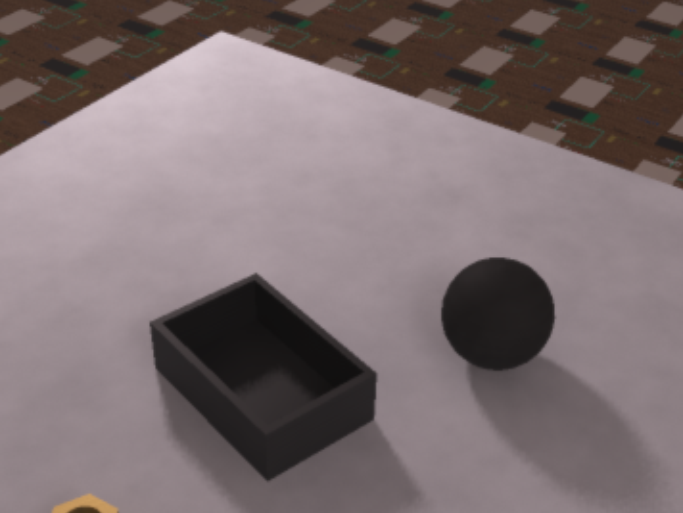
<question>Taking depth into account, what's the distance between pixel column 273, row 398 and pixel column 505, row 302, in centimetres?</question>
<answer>14.3</answer>
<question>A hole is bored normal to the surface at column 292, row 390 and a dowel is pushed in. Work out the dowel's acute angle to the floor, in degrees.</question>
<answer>90</answer>
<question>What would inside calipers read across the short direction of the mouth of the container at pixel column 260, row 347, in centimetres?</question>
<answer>6.6</answer>
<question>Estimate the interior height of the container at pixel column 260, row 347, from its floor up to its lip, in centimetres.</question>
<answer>3.1</answer>
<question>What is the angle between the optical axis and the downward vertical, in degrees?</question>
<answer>53</answer>
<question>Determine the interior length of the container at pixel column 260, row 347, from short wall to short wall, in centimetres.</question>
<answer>10.3</answer>
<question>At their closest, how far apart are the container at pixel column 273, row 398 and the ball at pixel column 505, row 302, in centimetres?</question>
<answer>5.8</answer>
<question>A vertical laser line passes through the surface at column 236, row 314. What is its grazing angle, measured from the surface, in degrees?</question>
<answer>0</answer>
